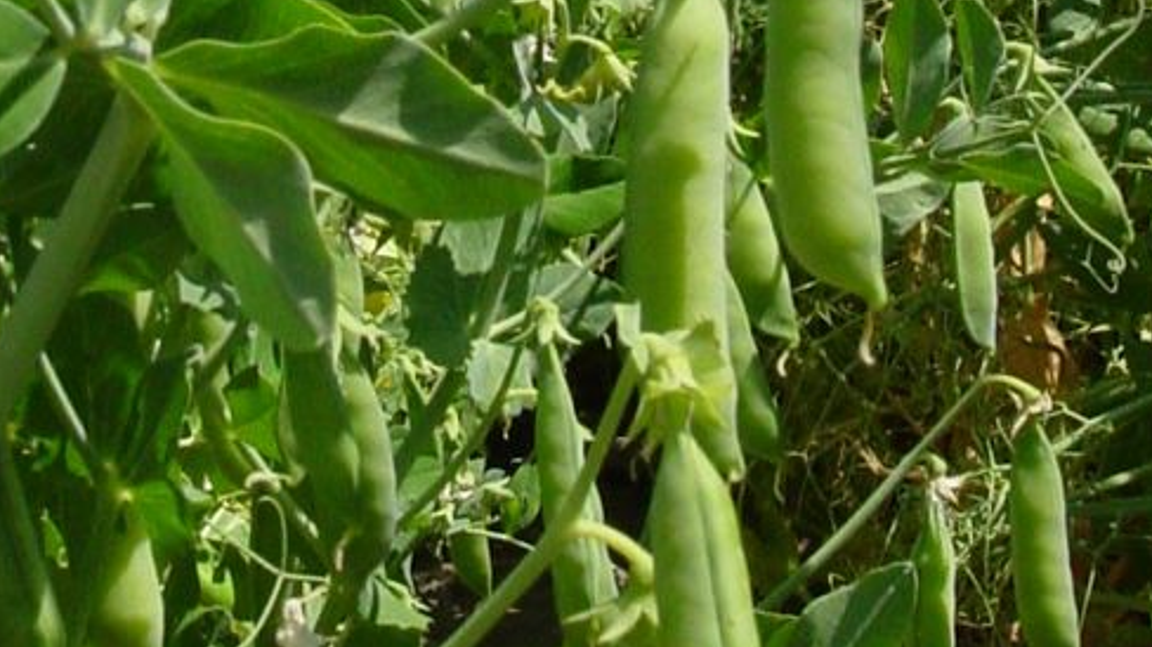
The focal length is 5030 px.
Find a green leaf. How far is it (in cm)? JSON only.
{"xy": [367, 116], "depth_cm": 62.9}
